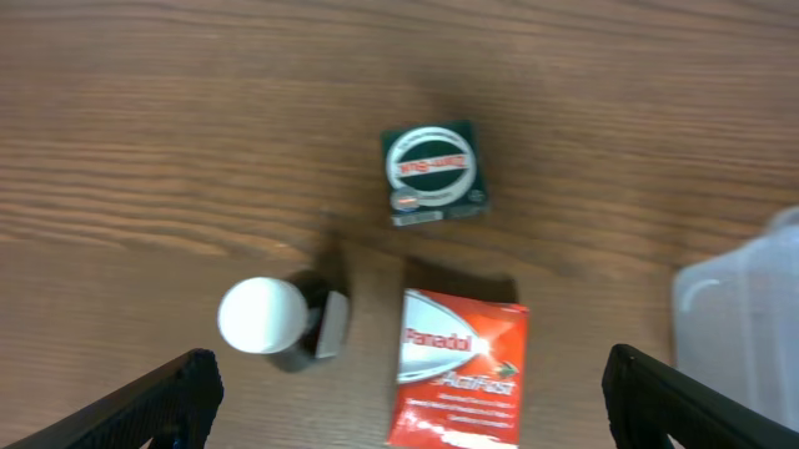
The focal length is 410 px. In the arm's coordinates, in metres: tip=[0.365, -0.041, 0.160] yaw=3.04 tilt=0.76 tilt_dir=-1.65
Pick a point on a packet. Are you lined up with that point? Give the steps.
Packet: at (465, 334)
Where the gripper would land if lowered vertically: (406, 359)
Error right in the image ≈ 0.033 m
Error up in the image ≈ 0.012 m
Image right, in the arm's axes = (cos(yaw), sin(yaw)) = (cos(3.04), sin(3.04)) = (-0.995, 0.101)
Image up, in the arm's axes = (-sin(yaw), cos(yaw)) = (-0.101, -0.995)
Move = error right × image right + error up × image up = 0.033 × (-0.995, 0.101) + 0.012 × (-0.101, -0.995) = (-0.034, -0.009) m
New position = tip + move = (0.365, -0.041) + (-0.034, -0.009) = (0.331, -0.050) m
Distance to move = √((-0.034)² + (-0.009)²) = 0.035 m
Lined up (within 0.02 m)? 0.035 ≥ 0.02, so no
